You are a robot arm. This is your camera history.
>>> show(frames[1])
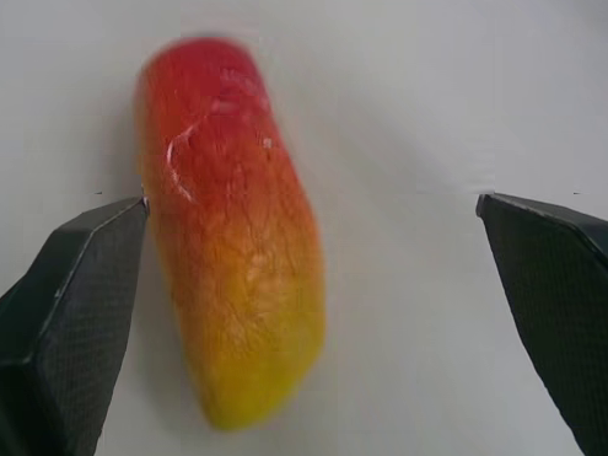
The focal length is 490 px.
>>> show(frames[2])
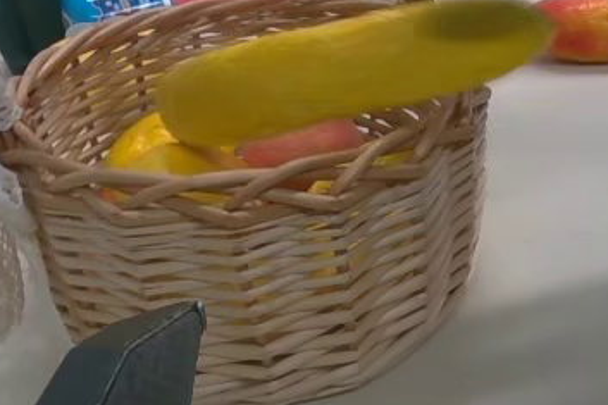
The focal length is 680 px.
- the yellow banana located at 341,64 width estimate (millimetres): 31
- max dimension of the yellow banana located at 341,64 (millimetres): 133
